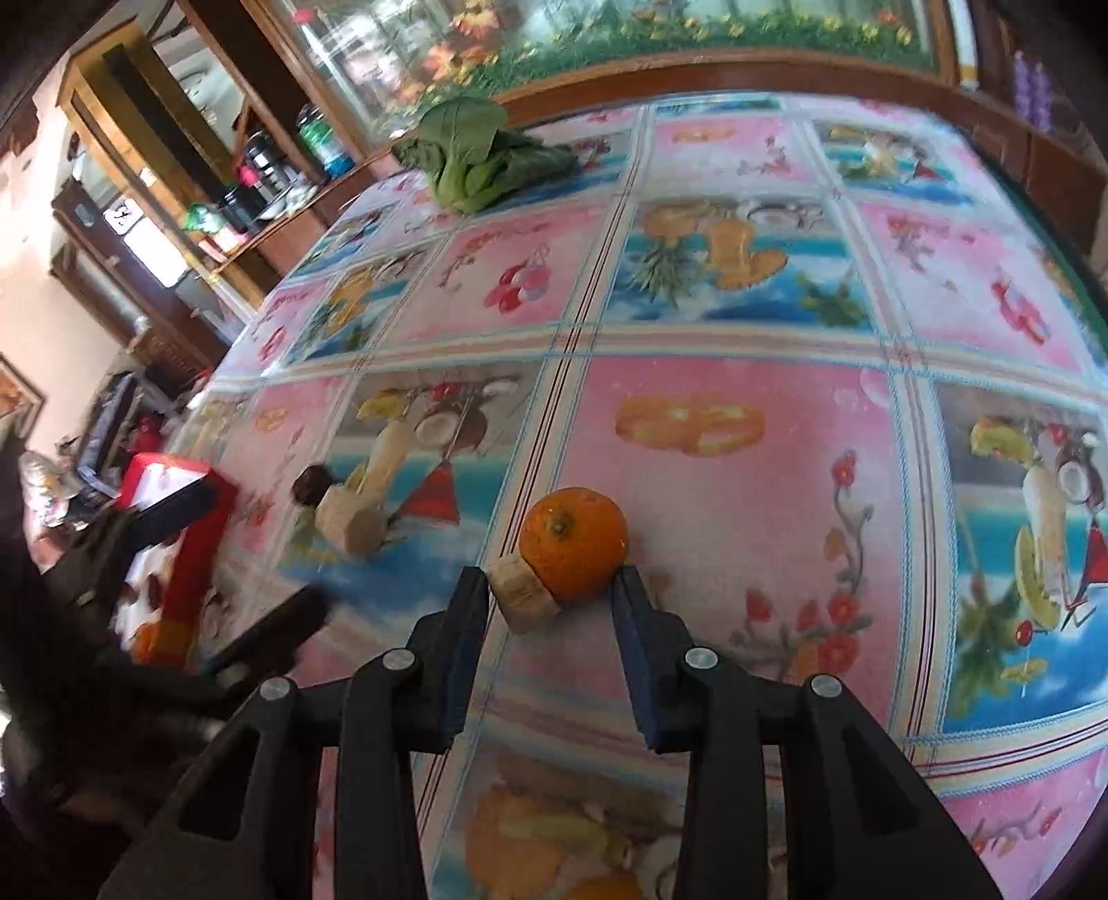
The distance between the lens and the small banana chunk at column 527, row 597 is 4.3 in.
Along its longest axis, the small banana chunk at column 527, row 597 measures 0.9 in.
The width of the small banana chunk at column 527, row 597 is 0.5 in.
